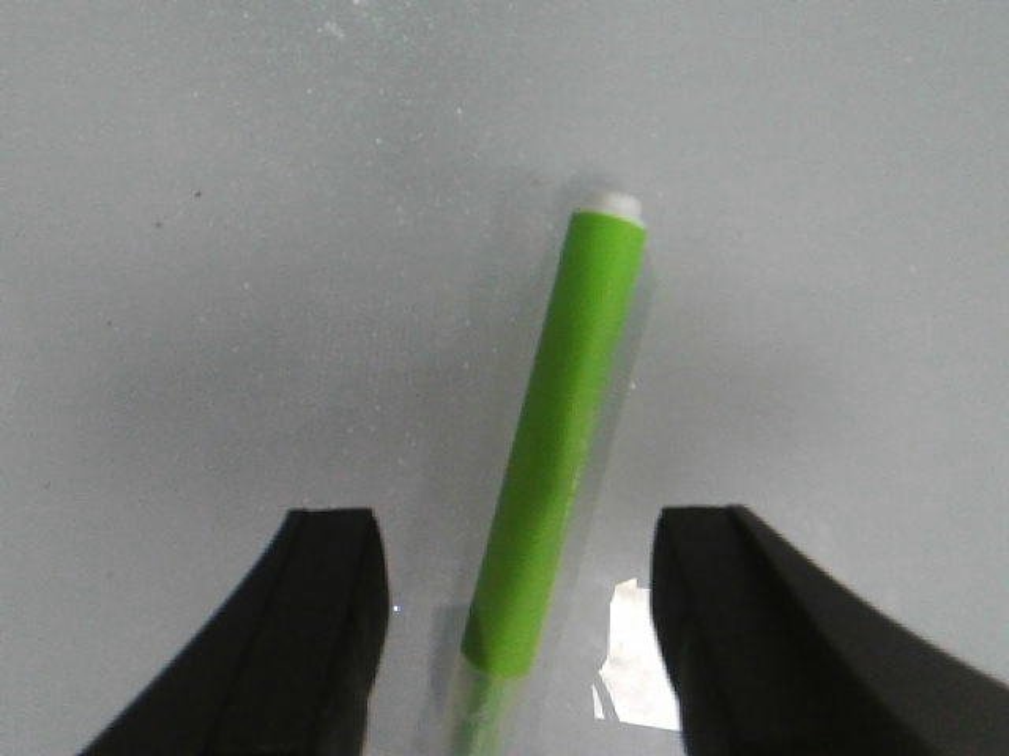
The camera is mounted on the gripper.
What would a ruler say the green marker seen at (601, 259) is, lengthwise (centimetres)?
Roughly 11.6 centimeters
Could you tell me the width of the green marker seen at (601, 259) (centimetres)?
Roughly 1.4 centimeters
